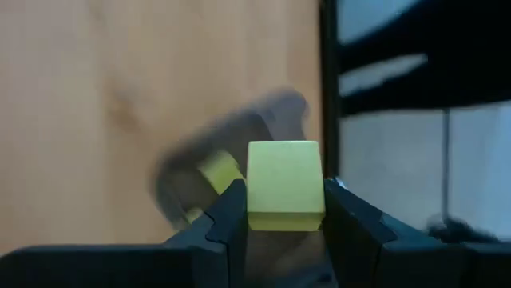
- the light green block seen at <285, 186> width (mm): 29
